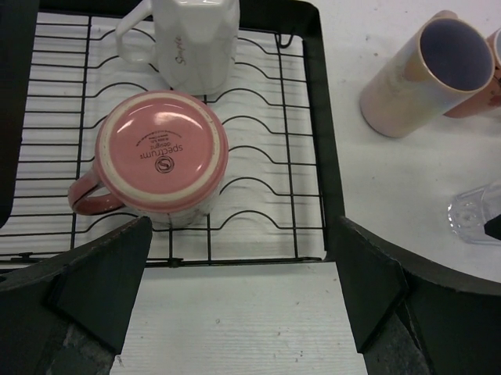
**If I exchange the positions of the beige cup at (x=419, y=66) and the white cup at (x=196, y=40), which way does the beige cup at (x=419, y=66) travel in this photo, right or left?**
Left

**To push the white cup at (x=196, y=40) away from the beige cup at (x=419, y=66), which side of the white cup at (x=196, y=40) does my hand go on, right or left, from the camera's view?**
Right

